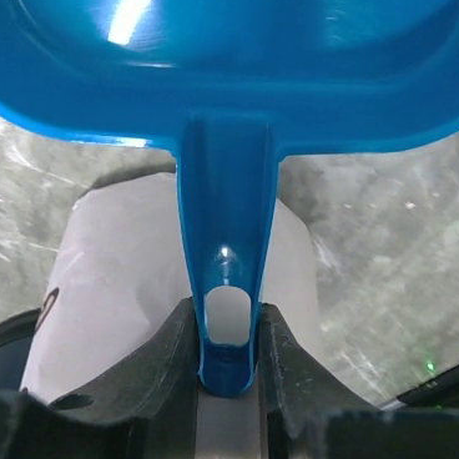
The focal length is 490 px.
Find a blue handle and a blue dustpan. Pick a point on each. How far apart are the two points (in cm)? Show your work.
Blue handle: at (226, 155), depth ≈ 10.7 cm
Blue dustpan: at (423, 61), depth ≈ 11.9 cm
Difference across the image ≈ 5.4 cm
Depth difference = 11.9 − 10.7 = 1.2 cm
Distance = √(difference across the image² + depth difference²) = √(5.4² + 1.2²) = 5.5 cm
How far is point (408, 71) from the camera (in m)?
0.119
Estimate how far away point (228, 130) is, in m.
0.106
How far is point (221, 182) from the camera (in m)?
0.109
